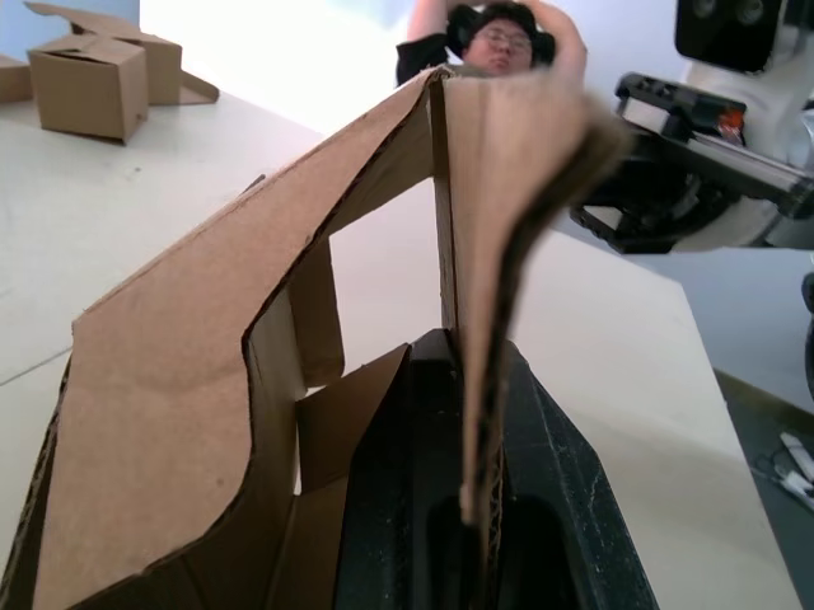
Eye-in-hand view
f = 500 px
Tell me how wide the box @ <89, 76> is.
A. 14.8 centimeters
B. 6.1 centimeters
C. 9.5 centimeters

C

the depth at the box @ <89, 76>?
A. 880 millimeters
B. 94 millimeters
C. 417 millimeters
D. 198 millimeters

C

